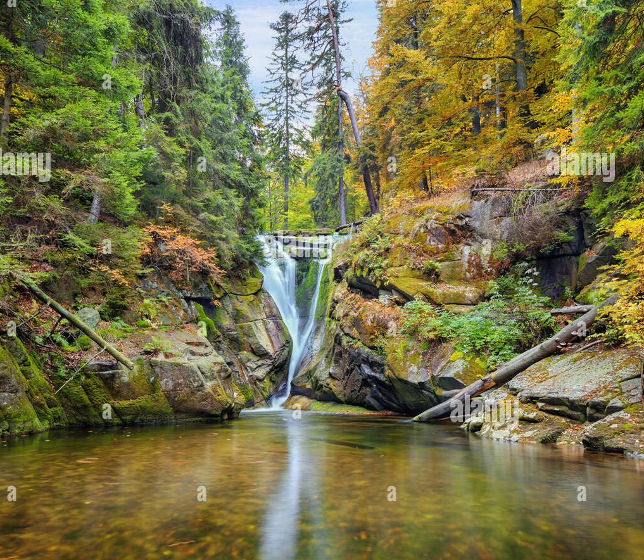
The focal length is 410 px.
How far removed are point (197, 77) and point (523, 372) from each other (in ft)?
50.0

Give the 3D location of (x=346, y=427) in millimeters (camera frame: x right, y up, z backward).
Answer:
(574, -3683, -10320)

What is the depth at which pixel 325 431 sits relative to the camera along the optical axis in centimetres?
968

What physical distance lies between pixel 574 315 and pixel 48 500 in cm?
1012

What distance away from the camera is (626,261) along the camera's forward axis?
6.96 metres

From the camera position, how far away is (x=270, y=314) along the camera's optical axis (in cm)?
1803

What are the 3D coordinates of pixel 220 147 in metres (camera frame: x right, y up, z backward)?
(-4.16, 5.38, -16.37)

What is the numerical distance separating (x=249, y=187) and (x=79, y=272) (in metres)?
9.07

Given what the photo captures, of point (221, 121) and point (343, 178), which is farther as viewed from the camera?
point (343, 178)

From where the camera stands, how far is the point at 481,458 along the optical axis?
6.53m

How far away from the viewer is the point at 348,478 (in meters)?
5.47

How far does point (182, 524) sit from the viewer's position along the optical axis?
12.0 ft

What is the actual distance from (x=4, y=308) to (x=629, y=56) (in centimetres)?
1309

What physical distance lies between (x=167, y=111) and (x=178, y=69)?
6.41ft

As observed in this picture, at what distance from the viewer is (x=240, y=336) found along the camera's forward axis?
16.1 meters

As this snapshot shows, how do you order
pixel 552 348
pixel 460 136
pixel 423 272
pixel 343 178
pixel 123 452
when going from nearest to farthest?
pixel 123 452 < pixel 552 348 < pixel 423 272 < pixel 460 136 < pixel 343 178

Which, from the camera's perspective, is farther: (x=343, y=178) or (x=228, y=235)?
(x=343, y=178)

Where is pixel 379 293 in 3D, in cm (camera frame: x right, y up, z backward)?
(191, -45, -1394)

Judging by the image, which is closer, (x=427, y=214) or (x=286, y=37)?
(x=427, y=214)

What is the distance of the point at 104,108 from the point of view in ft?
27.5

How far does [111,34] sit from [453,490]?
11.6 metres

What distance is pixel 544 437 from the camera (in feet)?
24.8

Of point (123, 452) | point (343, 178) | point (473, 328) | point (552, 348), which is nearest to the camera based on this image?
point (123, 452)
